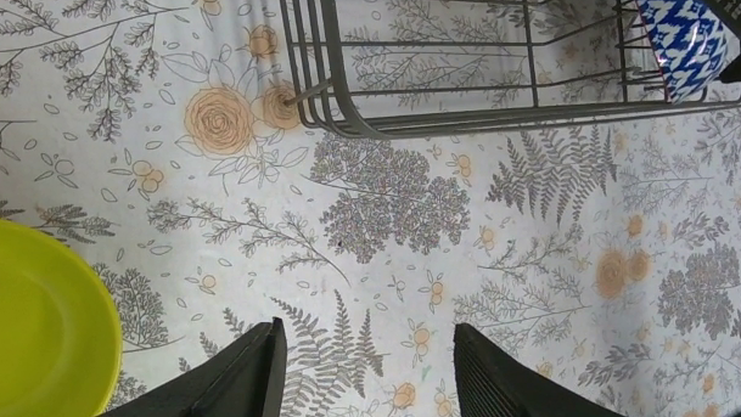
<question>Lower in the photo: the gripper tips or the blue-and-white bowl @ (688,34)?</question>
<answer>the gripper tips</answer>
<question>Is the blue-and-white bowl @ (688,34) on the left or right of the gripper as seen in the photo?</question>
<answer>right</answer>
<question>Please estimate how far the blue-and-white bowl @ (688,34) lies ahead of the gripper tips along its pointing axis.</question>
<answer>26.3 cm</answer>
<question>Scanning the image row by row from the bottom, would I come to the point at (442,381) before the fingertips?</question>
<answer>yes</answer>
